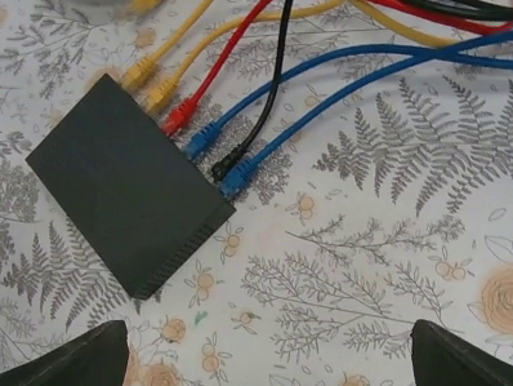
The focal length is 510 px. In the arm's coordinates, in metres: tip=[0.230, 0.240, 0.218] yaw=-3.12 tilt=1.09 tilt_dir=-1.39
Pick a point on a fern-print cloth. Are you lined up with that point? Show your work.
Fern-print cloth: pixel (499, 205)
Where the gripper would land if it went straight down: (361, 353)
Error right in the image ~ 0.093 m
Error up in the image ~ 0.093 m
Image right, in the arm's axes = (cos(yaw), sin(yaw)) = (cos(-3.12), sin(-3.12)) = (-1.000, -0.022)
Image up, in the arm's axes = (-sin(yaw), cos(yaw)) = (0.022, -1.000)
Move = error right * image right + error up * image up = 0.093 * (-1.000, -0.022) + 0.093 * (0.022, -1.000) = (-0.091, -0.095) m
New position = tip + move = (0.230, 0.240) + (-0.091, -0.095) = (0.139, 0.145) m
Distance to move = sqrt((-0.091)**2 + (-0.095)**2) = 0.132 m
Lined up (within 0.02 m)? 0.132 >= 0.02, so no
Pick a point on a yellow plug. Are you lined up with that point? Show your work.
Yellow plug: pixel (161, 94)
Where the gripper would land if it went straight down: (361, 353)
Error right in the image ~ -0.146 m
Error up in the image ~ 0.200 m
Image right, in the arm's axes = (cos(yaw), sin(yaw)) = (cos(-3.12), sin(-3.12)) = (-1.000, -0.022)
Image up, in the arm's axes = (-sin(yaw), cos(yaw)) = (0.022, -1.000)
Move = error right * image right + error up * image up = -0.146 * (-1.000, -0.022) + 0.200 * (0.022, -1.000) = (0.150, -0.197) m
New position = tip + move = (0.230, 0.240) + (0.150, -0.197) = (0.380, 0.043) m
Distance to move = sqrt(0.150**2 + (-0.197)**2) = 0.248 m
Lined up (within 0.02 m)? 0.248 >= 0.02, so no
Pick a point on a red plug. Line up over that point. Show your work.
Red plug: pixel (178, 118)
Where the gripper would land if it went straight down: (361, 353)
Error right in the image ~ -0.130 m
Error up in the image ~ 0.179 m
Image right, in the arm's axes = (cos(yaw), sin(yaw)) = (cos(-3.12), sin(-3.12)) = (-1.000, -0.022)
Image up, in the arm's axes = (-sin(yaw), cos(yaw)) = (0.022, -1.000)
Move = error right * image right + error up * image up = -0.130 * (-1.000, -0.022) + 0.179 * (0.022, -1.000) = (0.134, -0.176) m
New position = tip + move = (0.230, 0.240) + (0.134, -0.176) = (0.364, 0.064) m
Distance to move = sqrt(0.134**2 + (-0.176)**2) = 0.221 m
Lined up before moving (within 0.02 m)? 0.221 >= 0.02, so no
